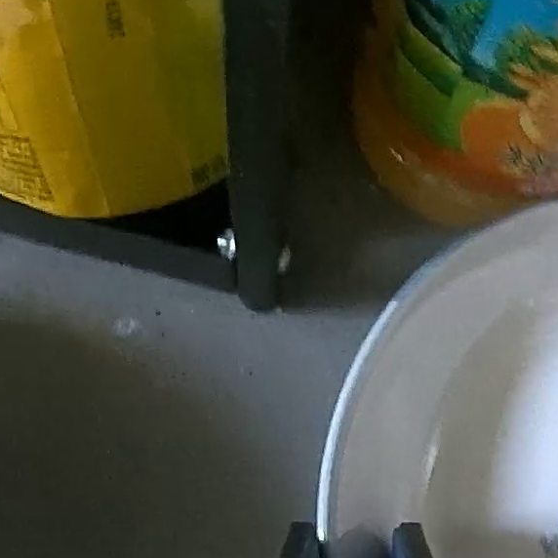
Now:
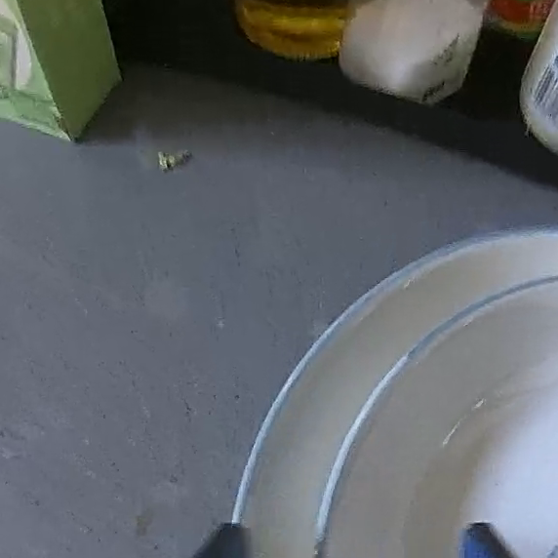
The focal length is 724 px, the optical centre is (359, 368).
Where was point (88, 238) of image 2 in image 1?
out of view
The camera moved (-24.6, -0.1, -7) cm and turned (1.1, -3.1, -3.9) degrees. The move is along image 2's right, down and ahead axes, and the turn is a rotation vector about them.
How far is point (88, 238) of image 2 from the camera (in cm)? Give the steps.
In image 1: out of view, so can't triangulate
Depth by eye ≈ 24.5 cm
